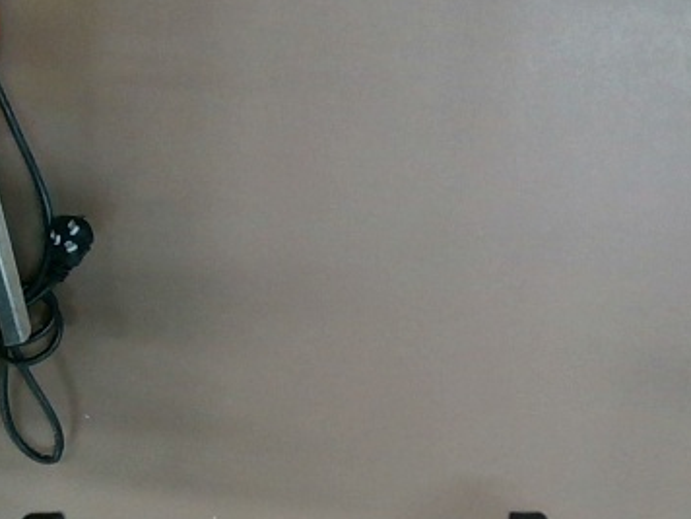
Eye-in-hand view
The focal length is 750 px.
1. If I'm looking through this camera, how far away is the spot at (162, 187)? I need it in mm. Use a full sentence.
The depth of the spot at (162, 187) is 604 millimeters.
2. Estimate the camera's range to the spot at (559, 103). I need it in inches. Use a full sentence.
Looking through the camera, the spot at (559, 103) is about 22.5 inches away.
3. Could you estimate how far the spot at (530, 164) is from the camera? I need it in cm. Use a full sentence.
In this image, the depth of the spot at (530, 164) is roughly 58.3 centimeters.
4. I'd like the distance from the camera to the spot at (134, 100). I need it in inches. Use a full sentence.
The spot at (134, 100) appears at a camera distance of 23.2 inches.
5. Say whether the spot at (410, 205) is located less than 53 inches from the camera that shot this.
Yes
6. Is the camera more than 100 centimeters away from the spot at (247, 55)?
No
